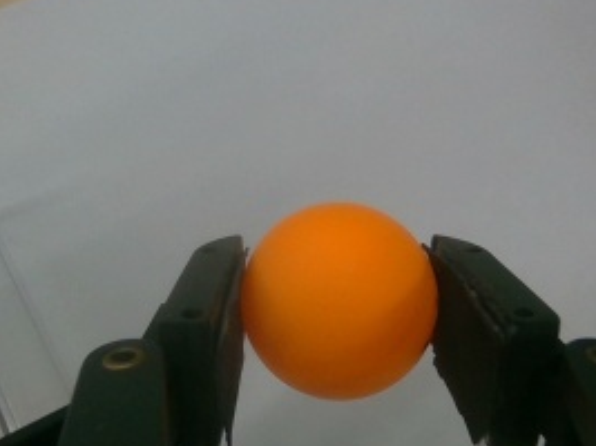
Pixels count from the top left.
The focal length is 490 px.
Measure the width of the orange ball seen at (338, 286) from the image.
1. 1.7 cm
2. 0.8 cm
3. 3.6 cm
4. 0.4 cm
3. 3.6 cm
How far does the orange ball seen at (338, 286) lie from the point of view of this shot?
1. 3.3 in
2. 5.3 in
1. 3.3 in
